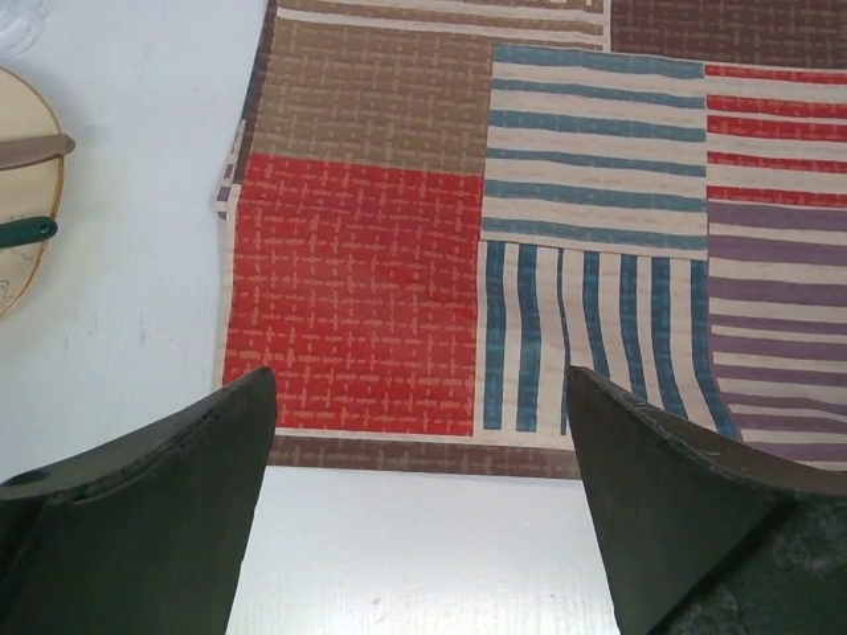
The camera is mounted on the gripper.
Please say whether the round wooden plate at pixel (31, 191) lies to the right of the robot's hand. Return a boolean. false
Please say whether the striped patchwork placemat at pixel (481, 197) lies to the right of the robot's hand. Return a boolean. true
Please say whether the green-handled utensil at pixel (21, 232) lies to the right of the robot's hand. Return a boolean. false
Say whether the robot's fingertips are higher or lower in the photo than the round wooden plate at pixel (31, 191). The robot's fingertips are lower in the photo.
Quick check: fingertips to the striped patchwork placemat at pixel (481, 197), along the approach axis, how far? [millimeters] 199 millimeters ahead.
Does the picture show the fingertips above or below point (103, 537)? In the picture, the fingertips are above point (103, 537).
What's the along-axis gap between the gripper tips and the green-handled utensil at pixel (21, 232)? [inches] Around 5.9 inches to go.
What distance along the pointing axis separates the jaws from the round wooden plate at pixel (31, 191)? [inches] 7.3 inches.
